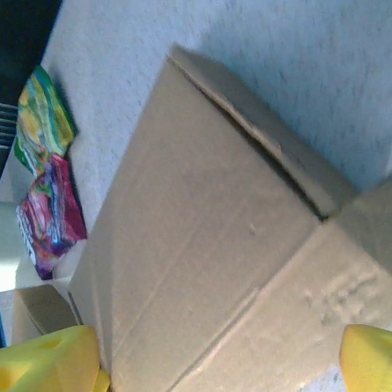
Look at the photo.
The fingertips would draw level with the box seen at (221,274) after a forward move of 9.9 cm.
